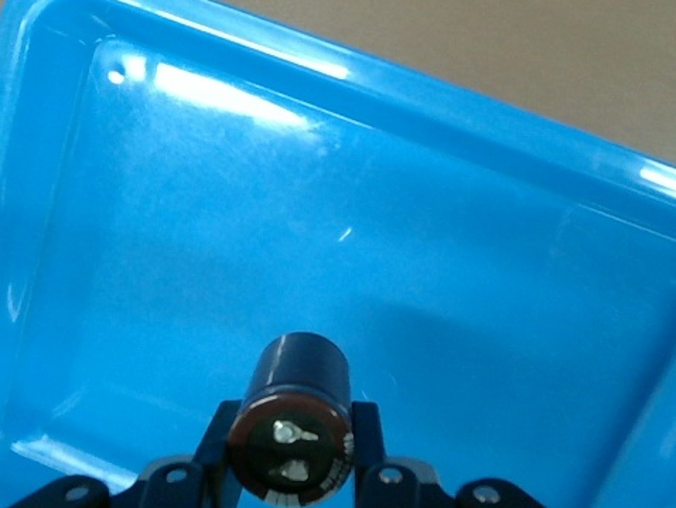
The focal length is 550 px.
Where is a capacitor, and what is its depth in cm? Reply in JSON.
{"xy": [290, 435], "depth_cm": 13.4}
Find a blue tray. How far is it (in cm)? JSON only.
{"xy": [202, 180], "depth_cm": 24.3}
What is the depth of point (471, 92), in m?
0.196
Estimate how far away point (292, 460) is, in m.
0.135
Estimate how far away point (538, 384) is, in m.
0.246
